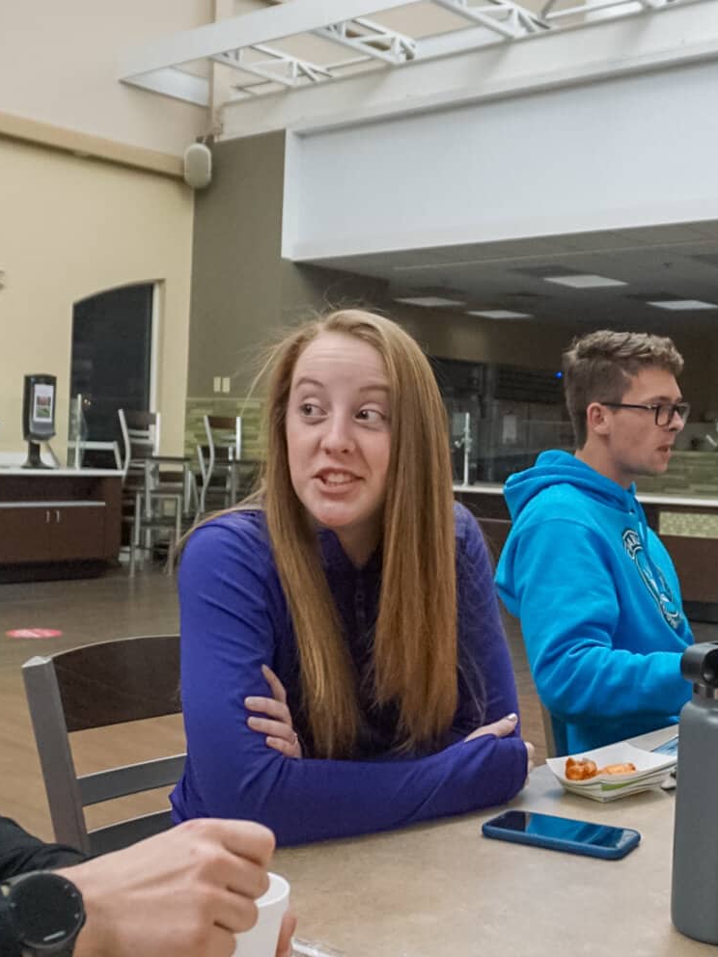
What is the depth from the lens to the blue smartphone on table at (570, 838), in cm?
124.0
